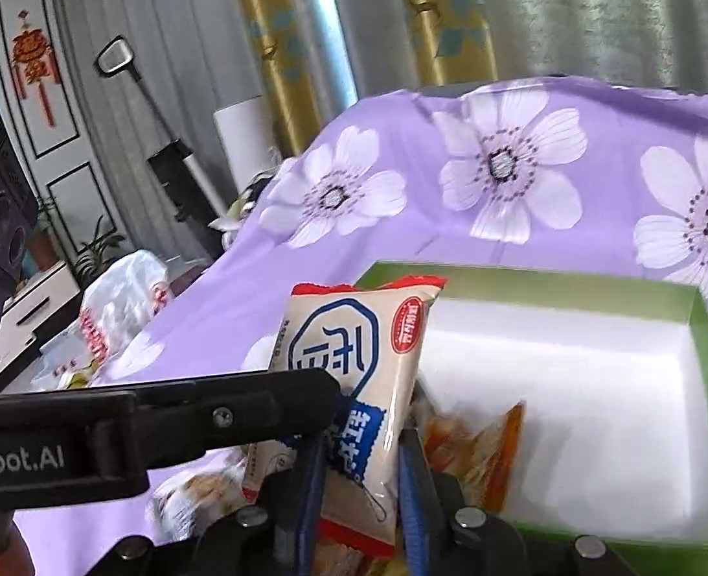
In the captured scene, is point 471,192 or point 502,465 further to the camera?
point 471,192

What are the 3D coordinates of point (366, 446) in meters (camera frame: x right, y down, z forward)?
(0.004, 0.046, 0.109)

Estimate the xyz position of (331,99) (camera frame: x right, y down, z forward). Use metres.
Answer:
(-0.065, -0.531, 1.028)

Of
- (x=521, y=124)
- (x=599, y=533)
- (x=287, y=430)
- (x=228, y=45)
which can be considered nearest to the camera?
(x=287, y=430)

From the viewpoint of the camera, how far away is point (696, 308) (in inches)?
8.03

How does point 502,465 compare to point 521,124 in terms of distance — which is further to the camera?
point 521,124

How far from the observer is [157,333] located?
18.35 inches

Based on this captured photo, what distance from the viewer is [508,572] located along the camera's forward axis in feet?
0.177

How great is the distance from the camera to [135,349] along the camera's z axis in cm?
44.7

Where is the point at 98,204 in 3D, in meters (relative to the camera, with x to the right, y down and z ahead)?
(-1.539, -0.554, 2.018)

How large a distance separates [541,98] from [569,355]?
1.152ft

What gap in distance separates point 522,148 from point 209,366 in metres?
0.456

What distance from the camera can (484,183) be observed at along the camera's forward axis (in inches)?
19.73

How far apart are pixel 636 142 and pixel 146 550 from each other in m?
0.542

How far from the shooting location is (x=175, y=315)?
0.497m

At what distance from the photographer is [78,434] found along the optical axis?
1.92 inches

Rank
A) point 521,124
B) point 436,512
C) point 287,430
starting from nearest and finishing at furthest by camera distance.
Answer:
point 436,512
point 287,430
point 521,124

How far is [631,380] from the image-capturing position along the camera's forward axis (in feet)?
0.785

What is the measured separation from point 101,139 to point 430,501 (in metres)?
2.451

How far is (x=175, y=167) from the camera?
1237 millimetres

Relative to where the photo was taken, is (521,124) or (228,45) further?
(228,45)

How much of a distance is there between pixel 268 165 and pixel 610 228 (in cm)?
98.1

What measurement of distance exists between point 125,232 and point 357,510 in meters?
2.545
